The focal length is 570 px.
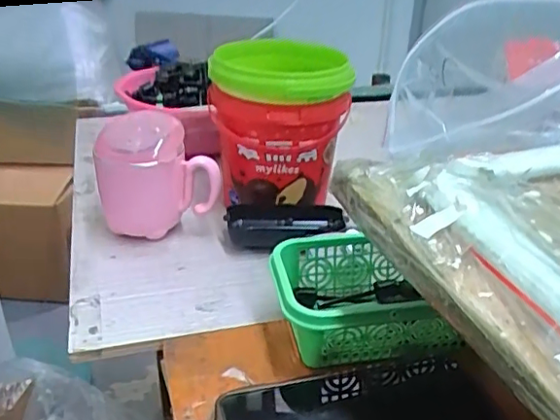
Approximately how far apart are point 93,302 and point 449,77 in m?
0.43

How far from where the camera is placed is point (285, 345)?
409 mm

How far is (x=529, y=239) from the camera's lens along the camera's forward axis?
0.861ft

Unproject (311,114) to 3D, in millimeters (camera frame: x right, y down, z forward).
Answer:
(28, -84, 501)

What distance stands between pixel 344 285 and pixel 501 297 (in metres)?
0.21

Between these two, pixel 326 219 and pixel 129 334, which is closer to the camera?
pixel 129 334

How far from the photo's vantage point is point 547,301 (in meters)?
0.23

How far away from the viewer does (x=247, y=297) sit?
1.504 feet

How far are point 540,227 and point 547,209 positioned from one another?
0.096ft

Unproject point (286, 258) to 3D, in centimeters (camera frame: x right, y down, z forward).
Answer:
(0.5, 3.5, 41.9)

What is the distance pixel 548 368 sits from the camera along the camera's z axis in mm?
204

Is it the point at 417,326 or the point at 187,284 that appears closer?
the point at 417,326

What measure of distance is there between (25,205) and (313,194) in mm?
1127

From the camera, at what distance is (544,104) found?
16.37 inches

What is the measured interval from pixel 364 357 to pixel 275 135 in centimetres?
20.8

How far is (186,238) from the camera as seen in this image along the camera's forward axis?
0.53 meters

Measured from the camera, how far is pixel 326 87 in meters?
0.49

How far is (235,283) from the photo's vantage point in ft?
1.56

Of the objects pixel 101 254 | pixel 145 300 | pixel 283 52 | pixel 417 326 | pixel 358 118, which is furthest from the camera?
pixel 358 118

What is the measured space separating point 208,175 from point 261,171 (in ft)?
0.17

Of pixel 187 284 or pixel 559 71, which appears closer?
pixel 559 71

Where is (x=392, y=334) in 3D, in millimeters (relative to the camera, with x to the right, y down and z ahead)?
(75, 83, 379)

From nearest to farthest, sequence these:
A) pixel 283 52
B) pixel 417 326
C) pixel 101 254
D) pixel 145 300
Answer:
pixel 417 326, pixel 145 300, pixel 101 254, pixel 283 52
